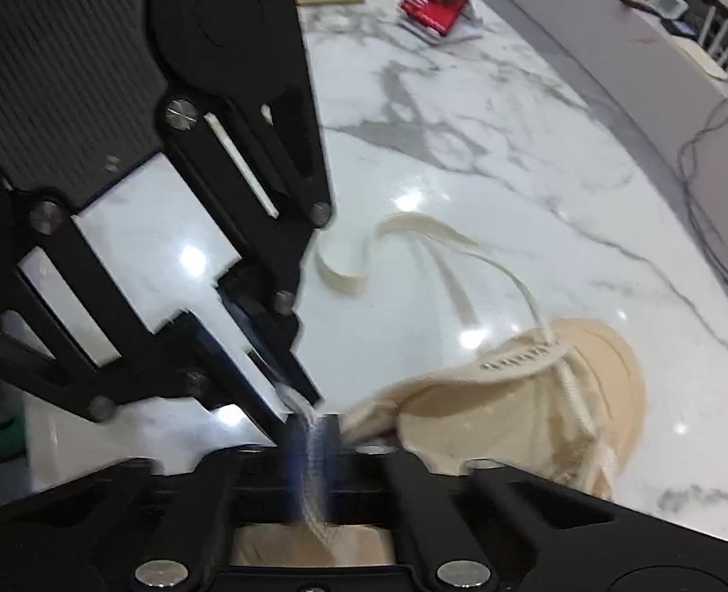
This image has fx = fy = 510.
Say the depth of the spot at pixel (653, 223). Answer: 44.6 centimetres
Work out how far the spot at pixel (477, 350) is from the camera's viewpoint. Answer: 31.6 centimetres
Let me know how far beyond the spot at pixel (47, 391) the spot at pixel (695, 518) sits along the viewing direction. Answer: 17.9 centimetres
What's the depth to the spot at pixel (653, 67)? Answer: 127.6 centimetres
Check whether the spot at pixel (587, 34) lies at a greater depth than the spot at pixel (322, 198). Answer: yes
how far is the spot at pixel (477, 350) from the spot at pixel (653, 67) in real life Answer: 145.4 centimetres
